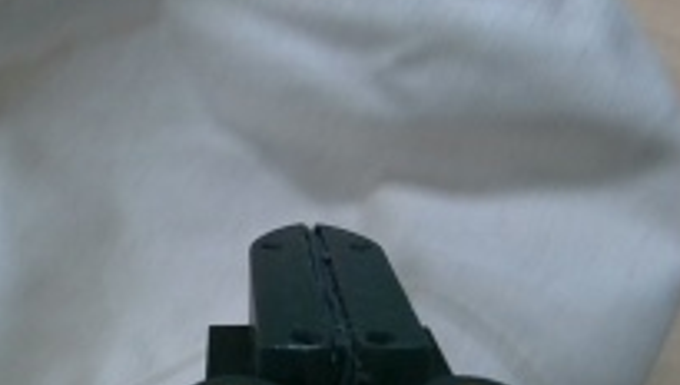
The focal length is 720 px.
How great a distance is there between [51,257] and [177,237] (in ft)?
0.105

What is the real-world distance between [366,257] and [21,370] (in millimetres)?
101

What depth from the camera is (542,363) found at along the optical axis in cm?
15.9

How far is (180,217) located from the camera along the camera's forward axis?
0.184 metres

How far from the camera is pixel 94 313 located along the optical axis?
6.79 inches

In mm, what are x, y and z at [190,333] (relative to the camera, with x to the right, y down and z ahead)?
(-37, 35, 176)

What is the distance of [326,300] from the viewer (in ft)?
0.300

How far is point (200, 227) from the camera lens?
0.606 feet

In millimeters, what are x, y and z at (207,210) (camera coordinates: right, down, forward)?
(-35, 5, 186)

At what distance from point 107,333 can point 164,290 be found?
0.058 ft

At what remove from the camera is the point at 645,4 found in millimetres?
251

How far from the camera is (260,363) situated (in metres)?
0.079

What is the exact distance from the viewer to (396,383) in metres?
0.079

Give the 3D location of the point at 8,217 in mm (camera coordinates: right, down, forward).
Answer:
(-82, 6, 169)

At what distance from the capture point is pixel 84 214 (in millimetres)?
177
